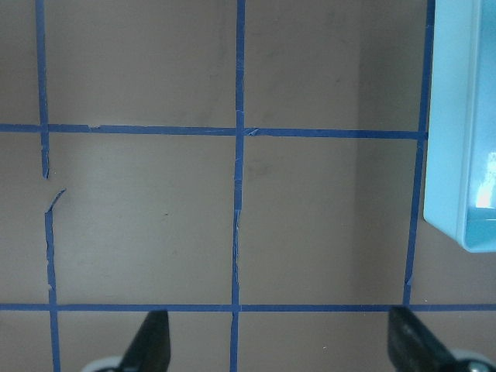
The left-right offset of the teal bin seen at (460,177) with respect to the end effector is 0.222 m to the right.
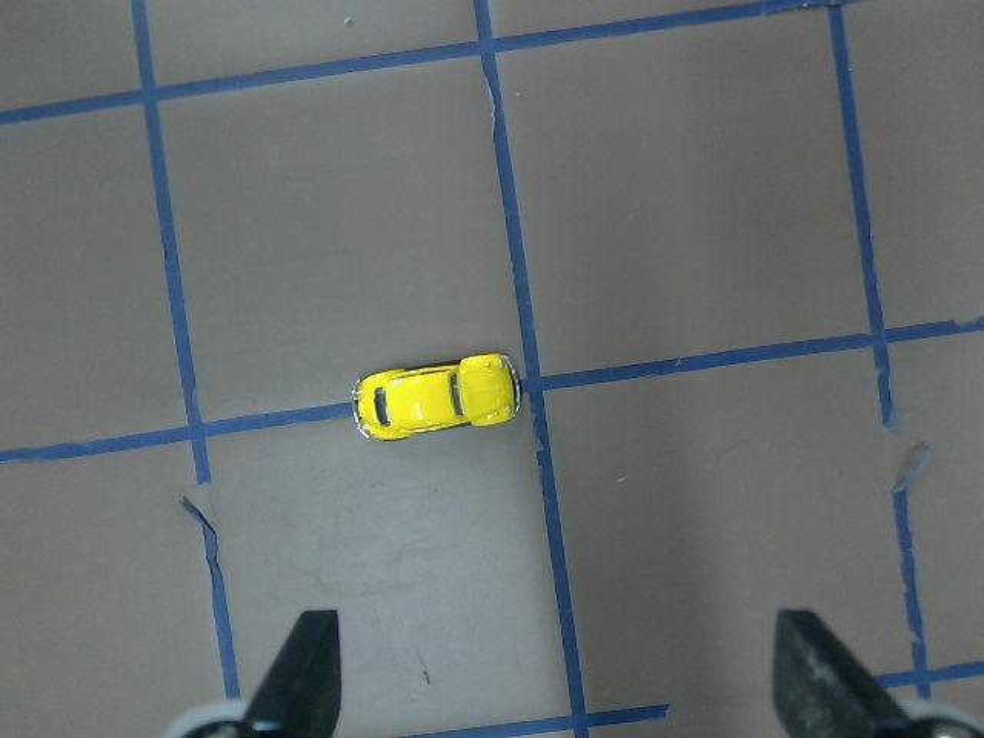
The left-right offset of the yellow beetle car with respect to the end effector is 0.079 m to the left.
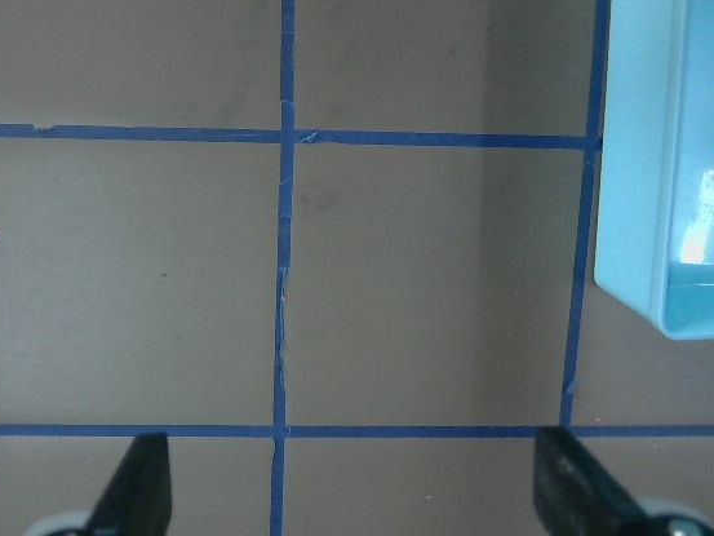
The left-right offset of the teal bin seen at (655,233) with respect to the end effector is 0.222 m to the right.
